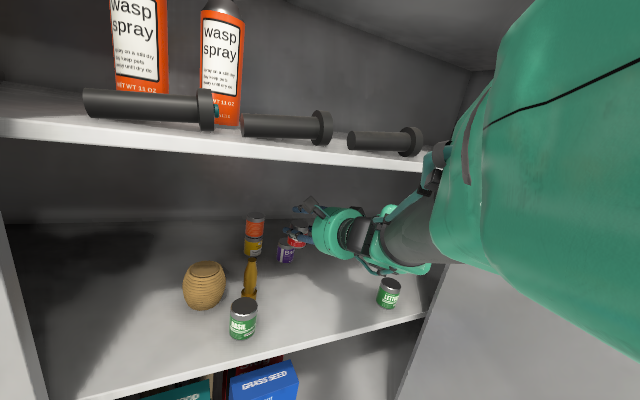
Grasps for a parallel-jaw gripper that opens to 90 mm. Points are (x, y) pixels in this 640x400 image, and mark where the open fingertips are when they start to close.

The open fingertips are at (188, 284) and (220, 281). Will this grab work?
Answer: No

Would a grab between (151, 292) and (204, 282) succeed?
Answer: No

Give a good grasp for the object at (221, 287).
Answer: [[179, 285], [228, 280]]

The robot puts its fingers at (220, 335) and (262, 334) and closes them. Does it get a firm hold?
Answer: No

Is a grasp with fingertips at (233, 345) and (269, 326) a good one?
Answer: No

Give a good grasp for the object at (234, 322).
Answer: [[223, 320], [262, 318]]

